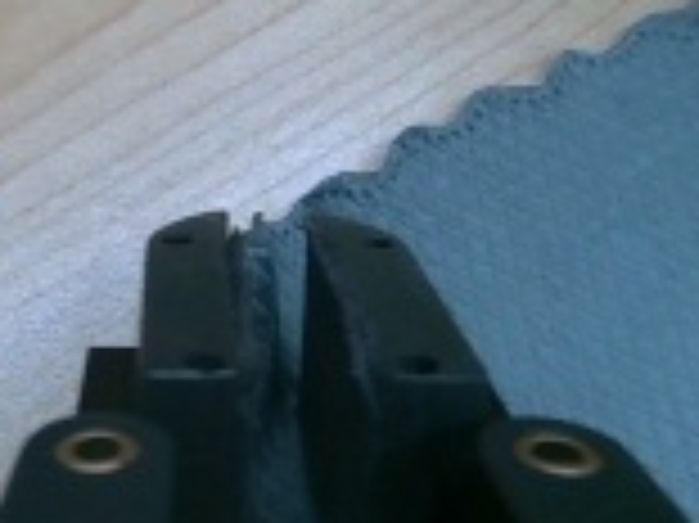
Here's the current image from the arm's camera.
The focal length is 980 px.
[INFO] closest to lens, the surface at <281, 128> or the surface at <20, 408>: the surface at <20, 408>
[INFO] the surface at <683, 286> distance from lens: 11.7 centimetres
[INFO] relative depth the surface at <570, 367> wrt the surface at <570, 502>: 3.8 centimetres
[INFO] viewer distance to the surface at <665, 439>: 10.3 centimetres
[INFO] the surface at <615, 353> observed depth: 10.6 centimetres
